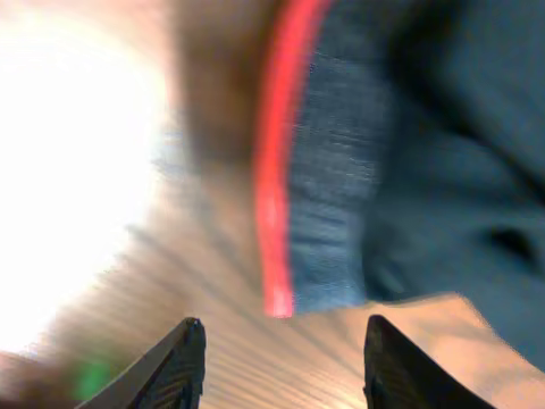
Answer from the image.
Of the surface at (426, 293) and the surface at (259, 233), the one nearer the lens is the surface at (259, 233).
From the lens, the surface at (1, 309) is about 0.166m away.
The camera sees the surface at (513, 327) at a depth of 0.264m.
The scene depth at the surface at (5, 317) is 0.168m.
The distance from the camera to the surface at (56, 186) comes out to 0.152m.
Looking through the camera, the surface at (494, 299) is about 0.242m away.
